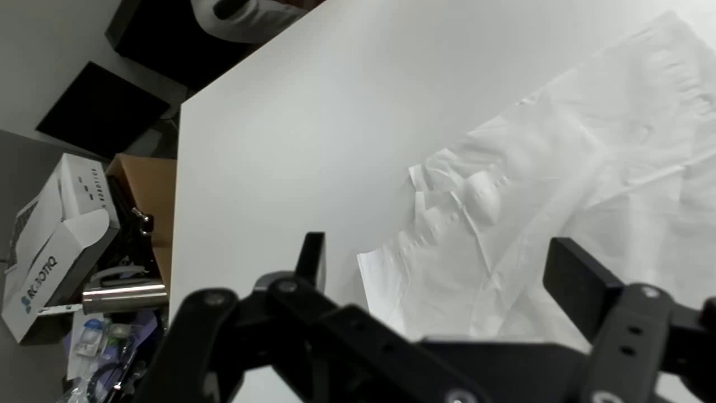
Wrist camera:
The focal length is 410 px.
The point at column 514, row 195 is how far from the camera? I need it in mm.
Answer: 308 mm from the camera.
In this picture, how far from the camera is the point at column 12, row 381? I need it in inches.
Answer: Maybe 43.5 in.
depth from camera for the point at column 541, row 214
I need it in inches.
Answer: Somewhere near 11.5 in.
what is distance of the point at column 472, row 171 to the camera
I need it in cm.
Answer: Close to 33.2 cm.
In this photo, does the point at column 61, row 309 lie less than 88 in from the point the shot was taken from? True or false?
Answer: True.
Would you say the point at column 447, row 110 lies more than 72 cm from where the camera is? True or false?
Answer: False.
